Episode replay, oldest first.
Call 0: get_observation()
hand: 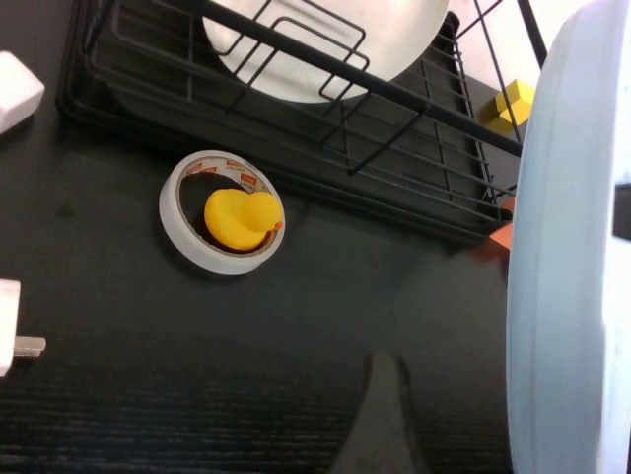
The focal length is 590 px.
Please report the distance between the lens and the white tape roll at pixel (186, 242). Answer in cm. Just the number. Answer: 42.6
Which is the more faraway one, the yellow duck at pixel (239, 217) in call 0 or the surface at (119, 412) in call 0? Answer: yellow duck at pixel (239, 217) in call 0
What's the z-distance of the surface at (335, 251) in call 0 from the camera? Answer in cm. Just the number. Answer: 52.0
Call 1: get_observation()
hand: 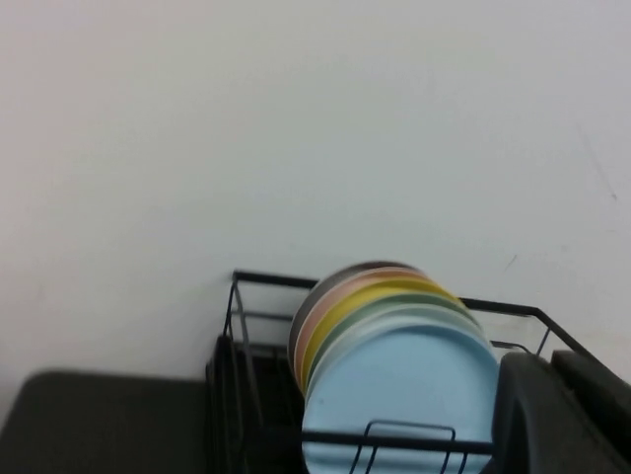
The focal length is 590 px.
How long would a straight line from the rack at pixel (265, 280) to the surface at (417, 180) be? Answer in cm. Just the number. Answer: 21.7
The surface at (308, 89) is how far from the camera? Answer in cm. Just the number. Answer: 63.8
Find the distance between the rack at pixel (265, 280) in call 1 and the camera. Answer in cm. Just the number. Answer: 72.1
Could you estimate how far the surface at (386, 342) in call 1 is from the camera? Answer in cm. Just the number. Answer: 55.6
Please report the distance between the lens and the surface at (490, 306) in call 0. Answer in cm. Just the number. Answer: 60.7
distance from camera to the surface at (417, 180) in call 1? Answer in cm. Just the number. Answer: 69.0
